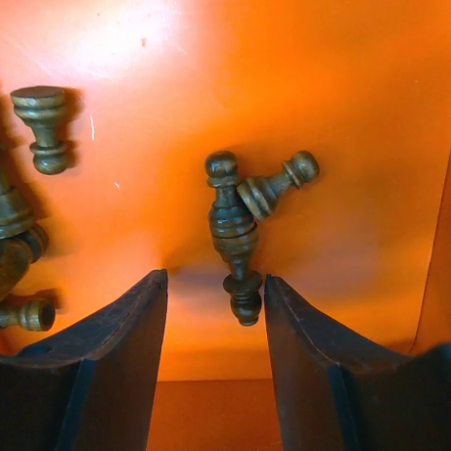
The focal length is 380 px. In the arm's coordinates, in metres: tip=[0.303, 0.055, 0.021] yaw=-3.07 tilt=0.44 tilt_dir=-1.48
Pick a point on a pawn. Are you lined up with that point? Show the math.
Pawn: pixel (38, 105)
Going straight down, the gripper lands at: (214, 273)
Offset right in the picture: about -0.052 m
Offset up in the picture: about 0.066 m
Picture right, in the arm's axes = (cos(yaw), sin(yaw)) = (cos(-3.07), sin(-3.07)) = (-0.997, -0.072)
Picture up, in the arm's axes = (-sin(yaw), cos(yaw)) = (0.072, -0.997)
Move = offset right * picture right + offset up * picture up = -0.052 * (-0.997, -0.072) + 0.066 * (0.072, -0.997) = (0.057, -0.062) m
Target = tip + move = (0.303, 0.055) + (0.057, -0.062) = (0.360, -0.007) m
Length of the move = sqrt(0.057^2 + (-0.062)^2) = 0.084 m
Lined up (within 0.02 m)? 0.084 >= 0.02, so no
